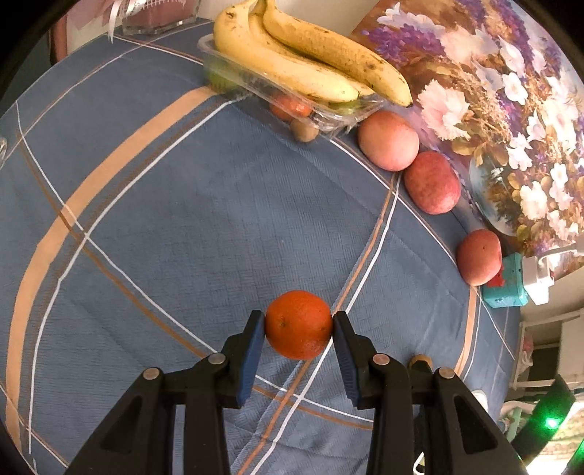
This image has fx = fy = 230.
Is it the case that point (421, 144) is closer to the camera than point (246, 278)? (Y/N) N
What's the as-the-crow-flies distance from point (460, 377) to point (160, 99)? ~18.5 in
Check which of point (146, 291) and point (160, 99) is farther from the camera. point (160, 99)
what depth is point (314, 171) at ~7.4 in
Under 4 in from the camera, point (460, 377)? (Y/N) N
